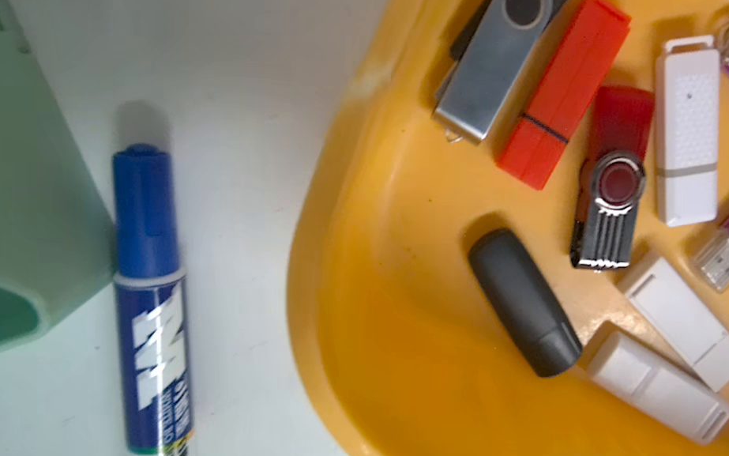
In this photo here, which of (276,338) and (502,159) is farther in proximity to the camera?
(276,338)

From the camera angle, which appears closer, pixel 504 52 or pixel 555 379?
pixel 504 52

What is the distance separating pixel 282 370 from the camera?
18.5 cm

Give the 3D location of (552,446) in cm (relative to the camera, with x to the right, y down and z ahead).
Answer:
(5.6, 6.0, 14.9)

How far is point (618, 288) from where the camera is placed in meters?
0.17

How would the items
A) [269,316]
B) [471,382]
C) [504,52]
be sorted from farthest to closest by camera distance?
[269,316] → [471,382] → [504,52]

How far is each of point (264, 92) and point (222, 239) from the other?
0.147 feet

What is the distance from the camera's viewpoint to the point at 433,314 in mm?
171

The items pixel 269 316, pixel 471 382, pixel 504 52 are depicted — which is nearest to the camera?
pixel 504 52

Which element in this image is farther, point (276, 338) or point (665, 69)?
point (276, 338)

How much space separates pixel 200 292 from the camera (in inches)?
7.08

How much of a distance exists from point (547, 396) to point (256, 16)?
14.0 cm

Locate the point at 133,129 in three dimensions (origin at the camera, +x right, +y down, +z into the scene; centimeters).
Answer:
(-6.5, -2.7, 16.8)

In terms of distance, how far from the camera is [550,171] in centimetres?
14.9

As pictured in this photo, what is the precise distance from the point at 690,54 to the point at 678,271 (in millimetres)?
67

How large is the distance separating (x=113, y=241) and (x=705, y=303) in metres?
0.19

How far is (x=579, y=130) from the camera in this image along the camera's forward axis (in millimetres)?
156

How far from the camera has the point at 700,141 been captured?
14.4cm

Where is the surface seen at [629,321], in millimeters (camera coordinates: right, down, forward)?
(92, 30, 170)

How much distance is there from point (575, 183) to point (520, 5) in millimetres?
55

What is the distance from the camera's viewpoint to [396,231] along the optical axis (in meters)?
0.17

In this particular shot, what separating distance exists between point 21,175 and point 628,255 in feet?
0.54

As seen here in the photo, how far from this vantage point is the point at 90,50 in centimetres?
16.4
